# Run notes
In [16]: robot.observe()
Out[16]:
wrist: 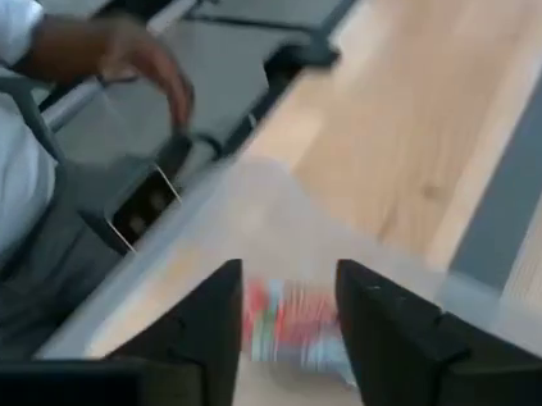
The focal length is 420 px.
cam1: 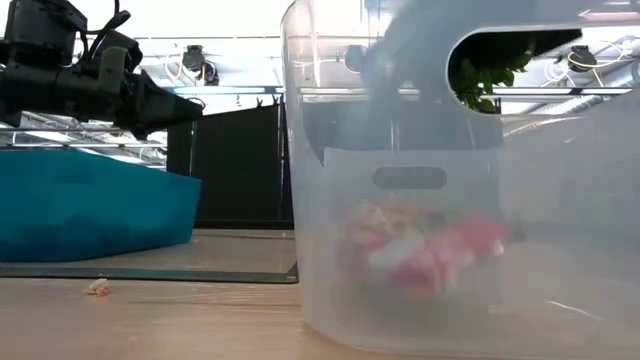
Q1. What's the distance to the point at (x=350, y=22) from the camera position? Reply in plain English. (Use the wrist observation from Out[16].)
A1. The depth of the point at (x=350, y=22) is 37 centimetres.

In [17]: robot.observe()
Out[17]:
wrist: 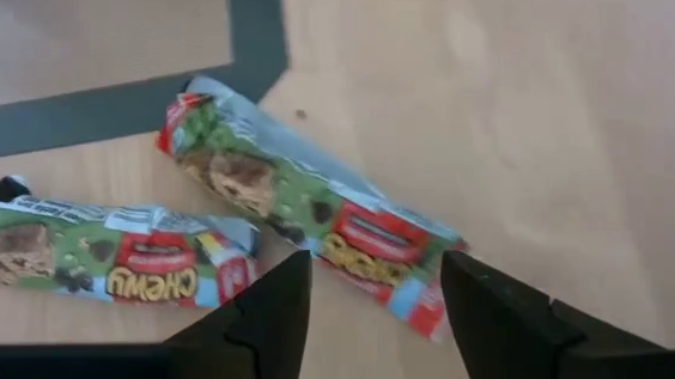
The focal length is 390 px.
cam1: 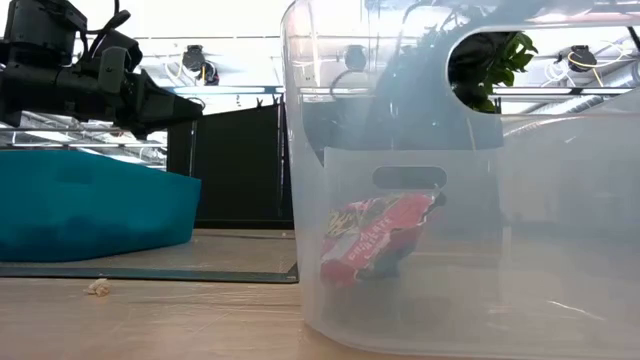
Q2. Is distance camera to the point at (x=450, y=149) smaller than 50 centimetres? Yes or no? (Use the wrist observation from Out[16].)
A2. Yes.

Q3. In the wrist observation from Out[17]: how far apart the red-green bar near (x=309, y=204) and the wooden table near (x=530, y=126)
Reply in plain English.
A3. Straight-line distance, the red-green bar near (x=309, y=204) to the wooden table near (x=530, y=126): 10 centimetres.

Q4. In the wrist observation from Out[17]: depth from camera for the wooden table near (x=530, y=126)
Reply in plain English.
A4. The wooden table near (x=530, y=126) lies at roughly 16 centimetres from the camera.

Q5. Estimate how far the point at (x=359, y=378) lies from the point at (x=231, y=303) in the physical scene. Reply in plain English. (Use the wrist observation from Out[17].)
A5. The direct distance between the point at (x=231, y=303) and the point at (x=359, y=378) works out to 9 centimetres.

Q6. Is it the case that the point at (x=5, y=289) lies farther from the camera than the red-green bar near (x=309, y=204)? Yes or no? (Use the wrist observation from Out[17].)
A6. Yes.

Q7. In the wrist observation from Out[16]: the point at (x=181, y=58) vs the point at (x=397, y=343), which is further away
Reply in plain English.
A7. Seen from the camera, of the point at (x=181, y=58) and the point at (x=397, y=343) the further one is the point at (x=181, y=58).

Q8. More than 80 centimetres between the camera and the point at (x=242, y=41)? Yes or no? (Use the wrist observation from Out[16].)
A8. Yes.

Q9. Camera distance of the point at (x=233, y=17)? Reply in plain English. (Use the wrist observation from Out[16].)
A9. Looking through the camera, the point at (x=233, y=17) is about 219 centimetres away.

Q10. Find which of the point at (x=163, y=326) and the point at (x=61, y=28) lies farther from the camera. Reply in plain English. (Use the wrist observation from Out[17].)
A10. Between the point at (x=163, y=326) and the point at (x=61, y=28), the one lying at greater depth is the point at (x=61, y=28).

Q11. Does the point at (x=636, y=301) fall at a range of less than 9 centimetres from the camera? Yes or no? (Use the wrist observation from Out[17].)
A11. No.

